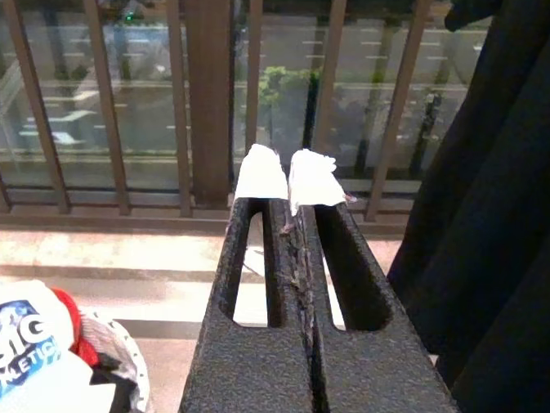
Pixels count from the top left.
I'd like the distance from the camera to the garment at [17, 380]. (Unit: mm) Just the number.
763

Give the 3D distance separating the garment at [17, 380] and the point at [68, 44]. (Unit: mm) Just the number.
549

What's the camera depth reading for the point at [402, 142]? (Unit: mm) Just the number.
1045

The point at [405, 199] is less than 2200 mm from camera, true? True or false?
true

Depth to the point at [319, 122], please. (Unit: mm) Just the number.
973

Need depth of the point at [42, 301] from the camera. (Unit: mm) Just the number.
856

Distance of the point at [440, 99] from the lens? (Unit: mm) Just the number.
980

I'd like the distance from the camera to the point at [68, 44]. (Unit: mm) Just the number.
878

